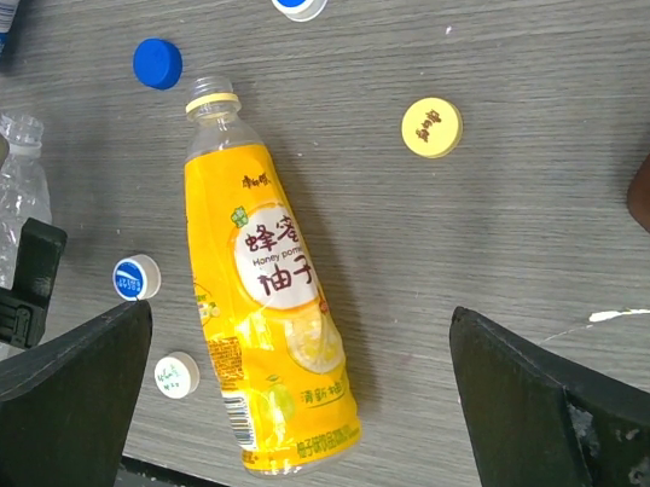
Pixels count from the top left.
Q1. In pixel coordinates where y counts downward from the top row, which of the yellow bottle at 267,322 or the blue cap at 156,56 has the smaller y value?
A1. the blue cap

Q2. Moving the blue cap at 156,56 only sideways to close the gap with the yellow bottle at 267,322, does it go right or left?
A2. right

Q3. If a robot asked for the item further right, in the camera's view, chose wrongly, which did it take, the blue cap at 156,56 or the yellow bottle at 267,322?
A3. the blue cap

